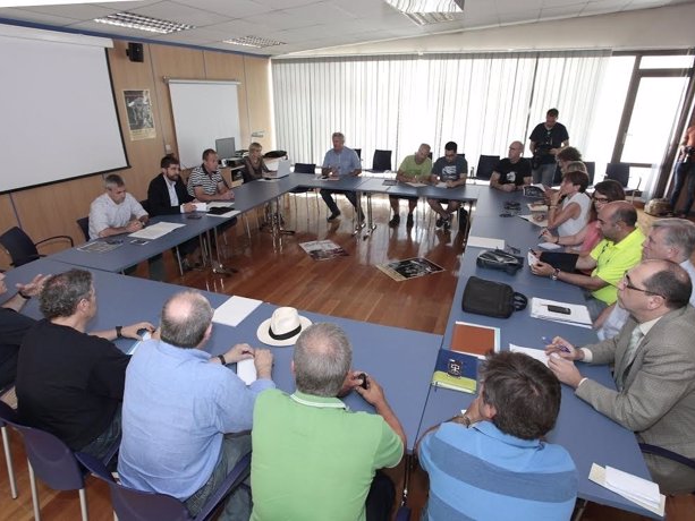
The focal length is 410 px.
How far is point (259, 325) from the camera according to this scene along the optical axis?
7.76 ft

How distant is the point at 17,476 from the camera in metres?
2.39

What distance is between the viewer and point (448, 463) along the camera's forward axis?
122 centimetres

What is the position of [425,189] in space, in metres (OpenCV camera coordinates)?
(1.12, -1.02, 5.89)

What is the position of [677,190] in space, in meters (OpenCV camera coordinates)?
(5.77, -1.22, 7.33)

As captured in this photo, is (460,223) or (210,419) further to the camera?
(460,223)

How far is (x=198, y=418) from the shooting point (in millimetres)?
1492

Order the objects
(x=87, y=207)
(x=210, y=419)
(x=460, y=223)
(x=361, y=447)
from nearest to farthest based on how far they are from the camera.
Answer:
(x=361, y=447) → (x=210, y=419) → (x=87, y=207) → (x=460, y=223)

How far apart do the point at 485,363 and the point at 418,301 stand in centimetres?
317

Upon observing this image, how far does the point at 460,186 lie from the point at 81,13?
5068 mm

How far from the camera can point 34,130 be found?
479cm

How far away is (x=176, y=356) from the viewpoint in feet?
5.04

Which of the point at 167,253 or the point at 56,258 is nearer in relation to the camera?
the point at 56,258

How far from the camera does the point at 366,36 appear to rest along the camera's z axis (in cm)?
717

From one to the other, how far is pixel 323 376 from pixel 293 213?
21.5 ft

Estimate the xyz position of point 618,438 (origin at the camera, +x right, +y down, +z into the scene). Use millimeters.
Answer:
(1056, 697, 1627)

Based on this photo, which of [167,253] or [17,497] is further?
[167,253]

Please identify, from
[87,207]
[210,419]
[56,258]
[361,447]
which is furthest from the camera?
[87,207]

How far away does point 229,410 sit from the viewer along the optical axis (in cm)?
155

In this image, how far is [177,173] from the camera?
480cm

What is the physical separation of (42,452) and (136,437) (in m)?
0.53

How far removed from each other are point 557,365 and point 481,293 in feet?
2.25

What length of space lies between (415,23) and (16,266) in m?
6.07
